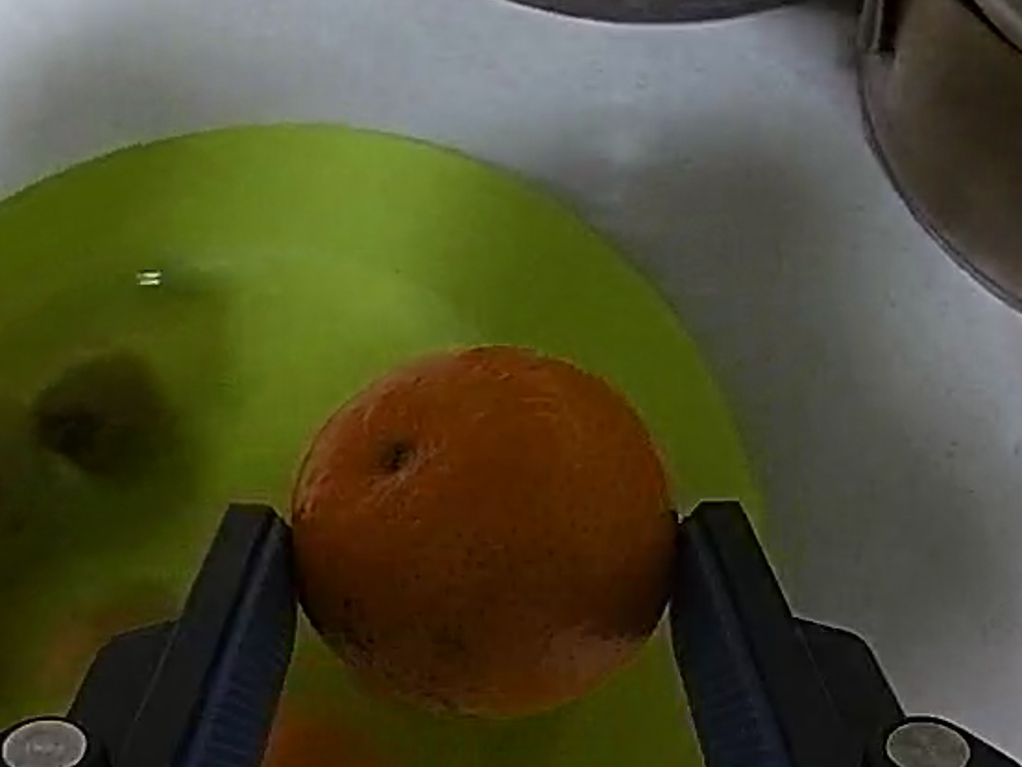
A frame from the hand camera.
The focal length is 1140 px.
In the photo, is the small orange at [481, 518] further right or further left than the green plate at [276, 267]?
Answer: right
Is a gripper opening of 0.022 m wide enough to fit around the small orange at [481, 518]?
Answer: no
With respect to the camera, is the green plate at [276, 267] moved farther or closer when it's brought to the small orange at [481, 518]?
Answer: closer
